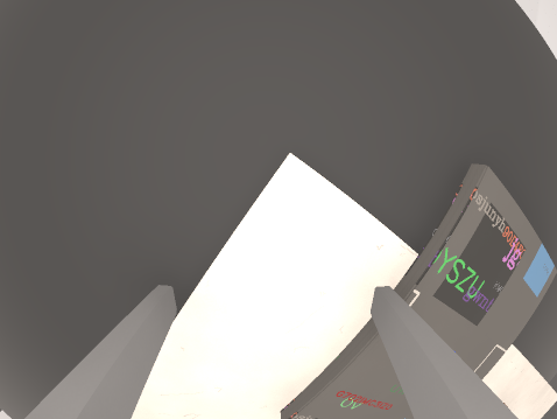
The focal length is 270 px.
[request] Distance of the book at column 456, row 295 from the lens in cm?
[reply] It's roughly 11.7 centimeters from the lens.
[request] For this image, determine the depth of the spot at pixel column 480, row 126. I need it in cm.
[reply] 11.4 centimeters.
[request] How far is the spot at pixel column 531, row 148 from where the picture was taken in cm?
[reply] Somewhere near 11.8 centimeters.
[request] How much distance separates the camera from the spot at pixel column 82, row 77 in cm?
[reply] Approximately 10.1 centimeters.
